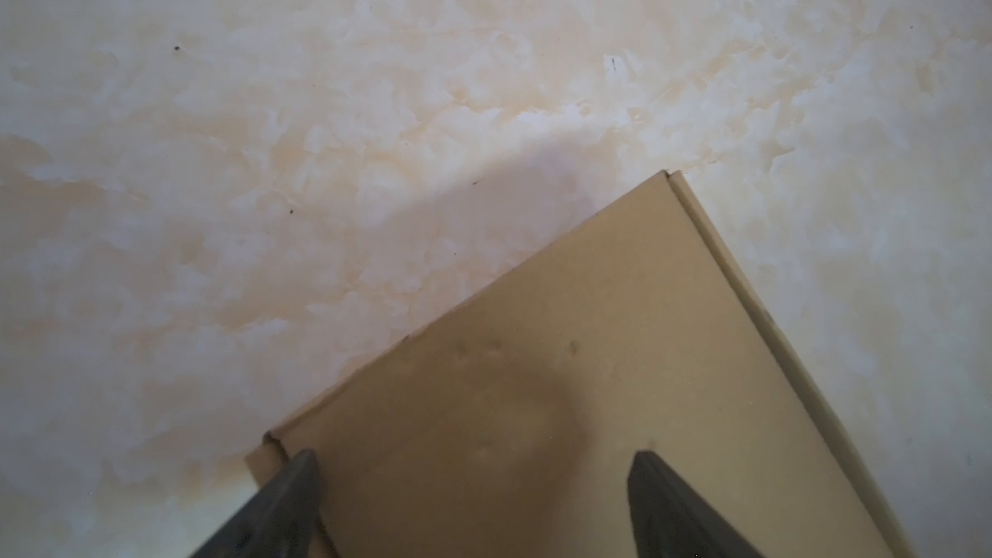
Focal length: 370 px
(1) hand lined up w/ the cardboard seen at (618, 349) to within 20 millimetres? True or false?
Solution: false
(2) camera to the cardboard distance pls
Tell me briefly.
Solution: Maybe 116 millimetres.
